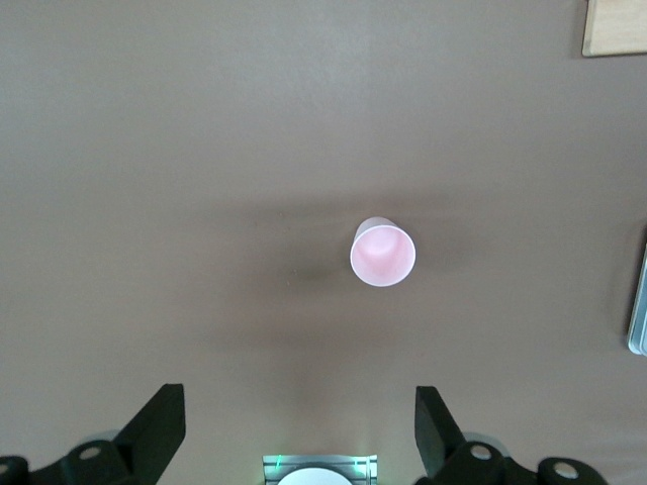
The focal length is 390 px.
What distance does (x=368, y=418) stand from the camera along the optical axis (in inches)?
25.26

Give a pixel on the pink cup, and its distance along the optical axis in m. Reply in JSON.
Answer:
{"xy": [383, 254], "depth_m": 0.530}

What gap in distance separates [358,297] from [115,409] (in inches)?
17.78

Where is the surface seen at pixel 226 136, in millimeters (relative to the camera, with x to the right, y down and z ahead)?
(-128, -142, 503)

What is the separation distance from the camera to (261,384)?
62.5 centimetres

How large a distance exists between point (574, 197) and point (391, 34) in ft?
1.045

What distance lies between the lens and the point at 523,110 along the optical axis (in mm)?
484

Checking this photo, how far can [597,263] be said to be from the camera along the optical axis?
1.788 ft

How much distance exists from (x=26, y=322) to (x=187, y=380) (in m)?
0.260

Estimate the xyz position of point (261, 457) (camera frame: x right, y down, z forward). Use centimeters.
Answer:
(-11.3, 36.4, 67.4)

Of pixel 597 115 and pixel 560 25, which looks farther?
pixel 597 115

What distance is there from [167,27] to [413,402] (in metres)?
0.633

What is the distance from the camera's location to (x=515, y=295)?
0.564m

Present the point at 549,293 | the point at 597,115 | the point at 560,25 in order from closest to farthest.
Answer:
the point at 560,25
the point at 597,115
the point at 549,293

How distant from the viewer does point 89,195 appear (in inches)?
20.96

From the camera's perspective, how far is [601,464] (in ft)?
2.160

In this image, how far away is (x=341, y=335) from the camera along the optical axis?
592 millimetres

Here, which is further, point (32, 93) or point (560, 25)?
point (32, 93)
